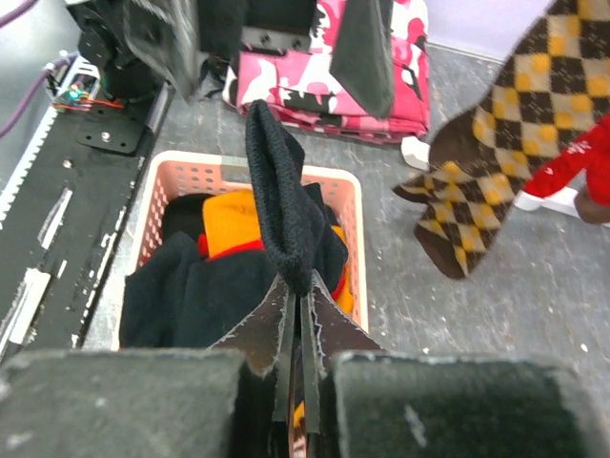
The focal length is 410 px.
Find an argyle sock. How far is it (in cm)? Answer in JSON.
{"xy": [590, 50], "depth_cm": 25.2}
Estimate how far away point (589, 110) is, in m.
0.265
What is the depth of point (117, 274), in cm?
43.2
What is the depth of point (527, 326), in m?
0.488
